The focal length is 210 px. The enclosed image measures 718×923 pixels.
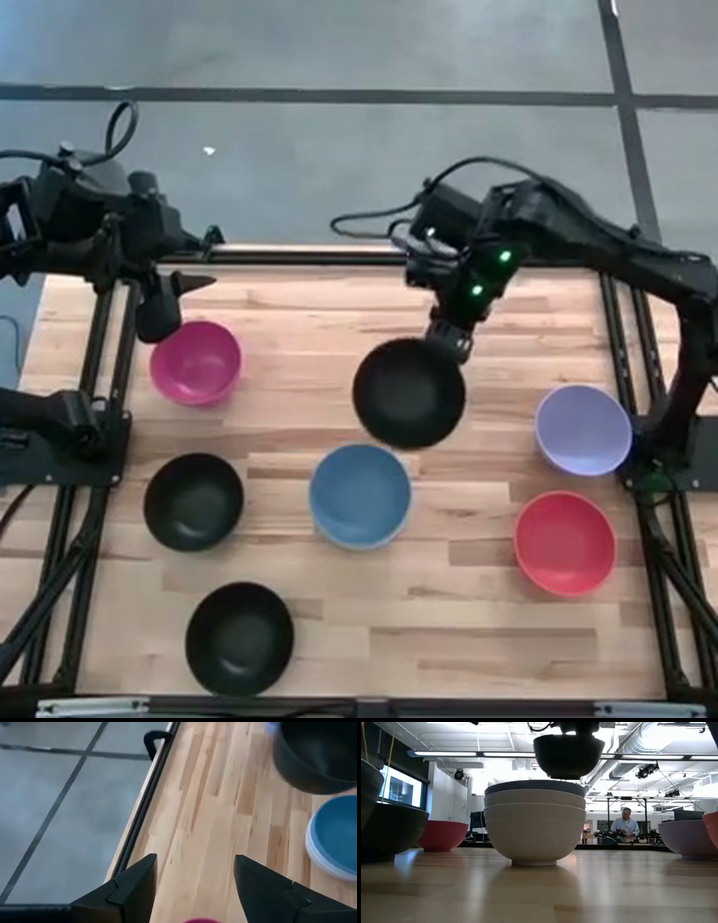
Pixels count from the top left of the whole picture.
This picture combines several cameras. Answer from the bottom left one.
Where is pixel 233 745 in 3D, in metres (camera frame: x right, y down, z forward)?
(0.162, -0.228, 0.625)

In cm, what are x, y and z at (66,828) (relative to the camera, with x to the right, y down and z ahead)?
(-97.3, 5.1, 182.6)

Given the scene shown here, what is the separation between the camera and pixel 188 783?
0.591 m

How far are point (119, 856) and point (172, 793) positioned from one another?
8.62 inches

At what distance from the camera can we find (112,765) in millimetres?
2080

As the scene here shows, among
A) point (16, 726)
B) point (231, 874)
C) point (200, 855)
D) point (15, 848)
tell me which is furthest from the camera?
point (16, 726)

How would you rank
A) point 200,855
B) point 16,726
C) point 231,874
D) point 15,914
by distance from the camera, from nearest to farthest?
point 15,914
point 231,874
point 200,855
point 16,726

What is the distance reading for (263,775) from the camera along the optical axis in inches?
21.85

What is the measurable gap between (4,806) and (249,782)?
8.179 feet

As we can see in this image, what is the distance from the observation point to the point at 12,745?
8.451 ft

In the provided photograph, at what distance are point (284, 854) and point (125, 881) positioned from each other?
1.484 feet

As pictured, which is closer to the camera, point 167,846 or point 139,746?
point 167,846

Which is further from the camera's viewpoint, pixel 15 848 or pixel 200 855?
pixel 15 848

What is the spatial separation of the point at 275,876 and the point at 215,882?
389 mm

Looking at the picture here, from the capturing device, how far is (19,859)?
5.822 feet

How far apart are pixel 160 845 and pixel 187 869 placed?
93 mm

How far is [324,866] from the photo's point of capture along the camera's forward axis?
36.1 centimetres

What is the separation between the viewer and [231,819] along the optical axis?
511 mm

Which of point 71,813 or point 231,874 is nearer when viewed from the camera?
point 231,874

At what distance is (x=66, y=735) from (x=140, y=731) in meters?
0.935

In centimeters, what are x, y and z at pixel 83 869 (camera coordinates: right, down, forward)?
(-73.8, 36.1, 161.2)

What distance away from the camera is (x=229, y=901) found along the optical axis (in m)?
0.426

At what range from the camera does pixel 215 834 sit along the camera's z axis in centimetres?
50.3
